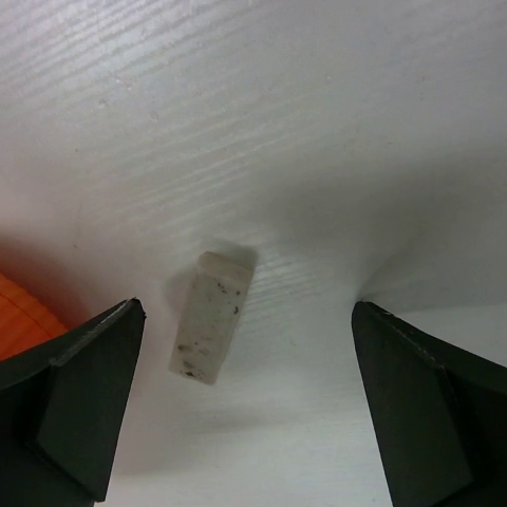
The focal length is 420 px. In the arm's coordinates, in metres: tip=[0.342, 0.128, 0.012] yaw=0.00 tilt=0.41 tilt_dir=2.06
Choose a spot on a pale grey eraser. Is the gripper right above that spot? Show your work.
Pale grey eraser: pixel (220, 285)
Going straight down, the gripper lands at: (245, 309)
Gap right in the picture ≈ -0.008 m
Gap up in the picture ≈ 0.010 m
Picture right, in the arm's axes = (cos(yaw), sin(yaw)) = (cos(0.00), sin(0.00)) = (1.000, 0.000)
Picture up, in the arm's axes = (-sin(yaw), cos(yaw)) = (0.000, 1.000)
Move = gap right × picture right + gap up × picture up = -0.008 × (1.000, 0.000) + 0.010 × (0.000, 1.000) = (-0.008, 0.010) m
New position = tip + move = (0.342, 0.128) + (-0.008, 0.010) = (0.334, 0.138) m
Distance to move = √((-0.008)² + 0.010²) = 0.013 m
Lined up (within 0.02 m)? 0.013 < 0.02, so yes
